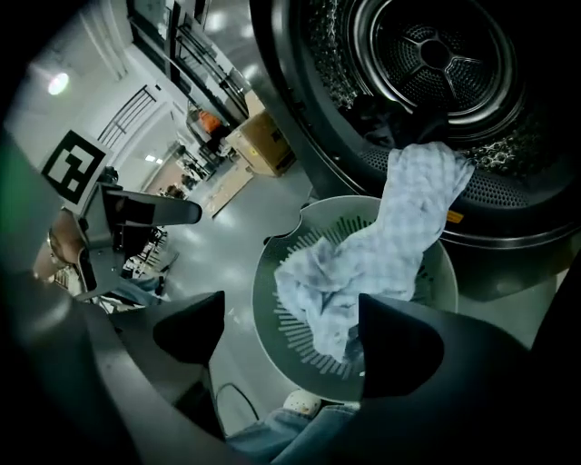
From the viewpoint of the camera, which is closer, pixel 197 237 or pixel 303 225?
pixel 303 225

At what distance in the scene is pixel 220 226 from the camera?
1.203 meters

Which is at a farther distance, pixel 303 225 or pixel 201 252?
pixel 201 252

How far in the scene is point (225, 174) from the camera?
2173 mm

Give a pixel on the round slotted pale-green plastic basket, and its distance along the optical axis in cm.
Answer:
(265,291), 28.4 cm

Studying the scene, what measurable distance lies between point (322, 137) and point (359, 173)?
9.8 centimetres

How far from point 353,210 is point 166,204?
31.3 centimetres

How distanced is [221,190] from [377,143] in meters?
1.961

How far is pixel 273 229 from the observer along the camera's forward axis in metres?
0.798

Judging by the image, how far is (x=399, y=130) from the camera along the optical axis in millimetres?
201

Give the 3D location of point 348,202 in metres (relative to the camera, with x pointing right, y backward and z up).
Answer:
(0.120, -0.270, 0.058)

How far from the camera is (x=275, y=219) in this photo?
83.5 cm

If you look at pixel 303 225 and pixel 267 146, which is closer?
pixel 303 225

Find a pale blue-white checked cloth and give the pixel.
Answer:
(381, 245)

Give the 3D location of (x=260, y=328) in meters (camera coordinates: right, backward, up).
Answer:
(-0.056, -0.217, -0.181)

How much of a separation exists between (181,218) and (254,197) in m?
1.064

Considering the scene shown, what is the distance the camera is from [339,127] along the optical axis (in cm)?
19.9

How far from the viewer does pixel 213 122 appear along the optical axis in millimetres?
1864

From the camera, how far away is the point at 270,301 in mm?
282
